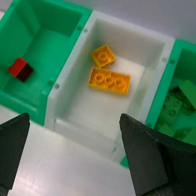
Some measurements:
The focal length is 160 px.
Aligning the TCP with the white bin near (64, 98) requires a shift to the left.
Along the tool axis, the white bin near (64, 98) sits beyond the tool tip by 68 millimetres.
